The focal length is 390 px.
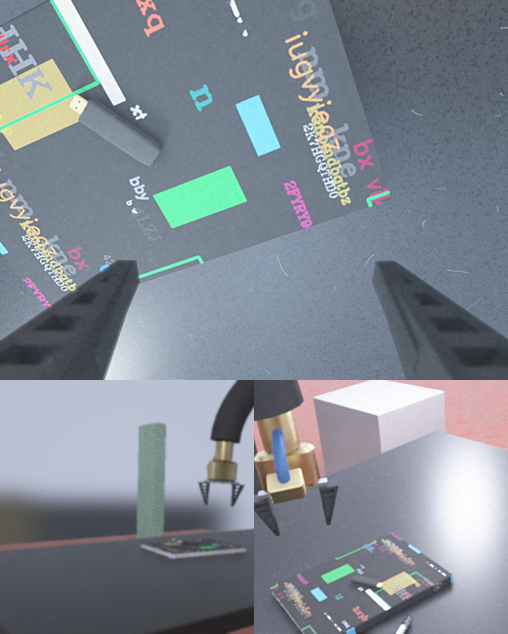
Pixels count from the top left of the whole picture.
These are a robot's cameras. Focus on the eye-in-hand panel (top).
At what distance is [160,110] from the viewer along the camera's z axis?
0.625 ft

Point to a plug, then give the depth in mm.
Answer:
(115, 129), 188 mm

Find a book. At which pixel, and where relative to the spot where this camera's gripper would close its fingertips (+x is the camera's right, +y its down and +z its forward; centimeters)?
(214, 118), offset (-2.0, -5.7, 8.8)

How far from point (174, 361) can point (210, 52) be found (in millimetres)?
217

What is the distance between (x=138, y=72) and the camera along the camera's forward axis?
183 mm

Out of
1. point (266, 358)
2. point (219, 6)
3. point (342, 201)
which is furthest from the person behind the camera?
point (266, 358)

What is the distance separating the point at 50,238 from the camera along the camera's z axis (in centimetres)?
22.6

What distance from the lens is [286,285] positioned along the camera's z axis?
246mm

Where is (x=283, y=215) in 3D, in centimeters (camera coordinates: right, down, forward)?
(1.6, 1.4, 21.2)

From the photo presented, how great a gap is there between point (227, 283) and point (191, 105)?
11.8 centimetres

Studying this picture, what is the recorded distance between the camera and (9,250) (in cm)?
23.1

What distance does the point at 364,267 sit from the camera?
0.778 ft

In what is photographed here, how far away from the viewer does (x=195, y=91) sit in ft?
0.609

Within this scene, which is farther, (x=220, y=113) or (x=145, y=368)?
(x=145, y=368)

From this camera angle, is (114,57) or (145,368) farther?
(145,368)

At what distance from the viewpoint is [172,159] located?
20.1cm

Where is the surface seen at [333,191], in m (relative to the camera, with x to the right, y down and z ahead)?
(0.042, 0.001, 0.204)

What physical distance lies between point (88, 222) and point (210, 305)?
9.5cm

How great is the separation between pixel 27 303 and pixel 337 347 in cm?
21.5
